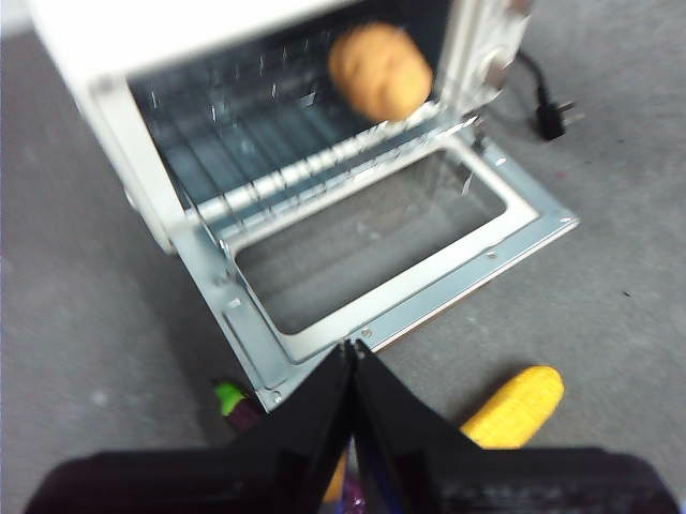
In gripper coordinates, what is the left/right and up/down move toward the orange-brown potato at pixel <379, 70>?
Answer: right: 2.2 cm / up: 7.5 cm
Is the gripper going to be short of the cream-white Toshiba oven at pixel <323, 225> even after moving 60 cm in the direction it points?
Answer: no
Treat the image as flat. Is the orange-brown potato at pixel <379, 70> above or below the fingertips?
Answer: above
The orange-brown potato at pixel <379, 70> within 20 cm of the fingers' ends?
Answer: no
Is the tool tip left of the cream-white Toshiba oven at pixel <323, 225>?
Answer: no
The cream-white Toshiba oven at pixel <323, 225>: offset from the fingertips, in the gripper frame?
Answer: left: 2.7 cm / down: 5.8 cm / forward: 32.5 cm
